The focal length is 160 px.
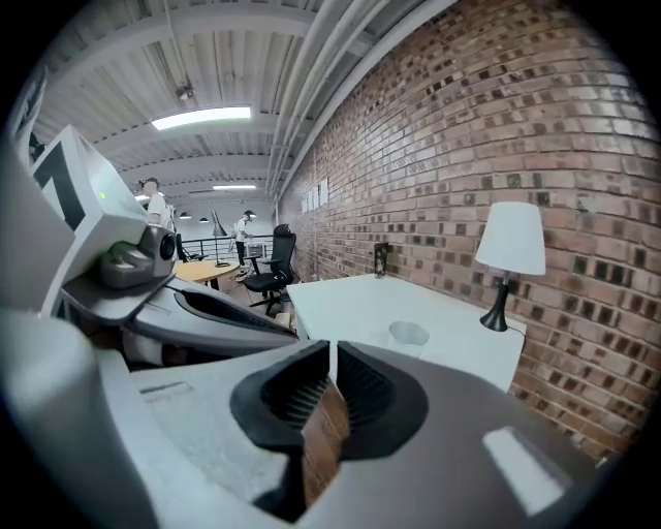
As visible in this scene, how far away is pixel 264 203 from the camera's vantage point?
4770 mm

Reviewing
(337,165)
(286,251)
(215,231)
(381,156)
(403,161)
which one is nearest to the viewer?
(403,161)

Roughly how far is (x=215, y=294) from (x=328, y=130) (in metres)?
2.145

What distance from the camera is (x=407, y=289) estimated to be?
703mm

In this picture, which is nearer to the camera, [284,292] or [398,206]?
[398,206]

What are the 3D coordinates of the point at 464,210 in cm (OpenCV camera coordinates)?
(54.2, -21.7, 50.7)

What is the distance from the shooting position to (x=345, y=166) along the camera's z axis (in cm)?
130.2

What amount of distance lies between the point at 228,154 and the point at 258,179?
5.122 feet

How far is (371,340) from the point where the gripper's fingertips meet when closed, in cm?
32.0

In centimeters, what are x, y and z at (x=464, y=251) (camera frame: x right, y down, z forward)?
(54.6, -4.8, 52.8)

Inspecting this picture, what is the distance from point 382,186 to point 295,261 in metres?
2.930

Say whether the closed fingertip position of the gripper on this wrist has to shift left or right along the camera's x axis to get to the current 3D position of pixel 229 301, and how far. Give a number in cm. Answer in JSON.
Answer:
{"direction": "left", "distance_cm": 6.9}

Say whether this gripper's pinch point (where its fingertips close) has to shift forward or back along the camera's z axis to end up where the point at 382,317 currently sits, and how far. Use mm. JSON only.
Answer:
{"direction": "forward", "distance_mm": 371}

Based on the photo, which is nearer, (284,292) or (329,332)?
(329,332)

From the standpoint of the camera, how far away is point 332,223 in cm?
165.6

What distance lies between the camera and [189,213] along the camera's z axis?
3.974 metres

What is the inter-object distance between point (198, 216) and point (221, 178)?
147.2 centimetres

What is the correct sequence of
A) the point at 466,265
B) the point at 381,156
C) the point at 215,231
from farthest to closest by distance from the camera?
the point at 215,231
the point at 381,156
the point at 466,265

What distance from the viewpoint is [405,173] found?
751 mm

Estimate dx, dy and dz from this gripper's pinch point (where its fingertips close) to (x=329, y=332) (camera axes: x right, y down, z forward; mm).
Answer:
(3, 136, 303)

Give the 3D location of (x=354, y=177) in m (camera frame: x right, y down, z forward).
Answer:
(0.194, -0.713, 1.191)

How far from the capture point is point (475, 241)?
1.578ft

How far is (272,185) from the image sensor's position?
4296mm

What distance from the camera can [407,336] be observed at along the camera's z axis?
10.68 inches

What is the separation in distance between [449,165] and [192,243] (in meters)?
6.365

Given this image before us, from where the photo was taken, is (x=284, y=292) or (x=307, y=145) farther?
(x=307, y=145)

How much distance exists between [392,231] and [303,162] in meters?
2.516
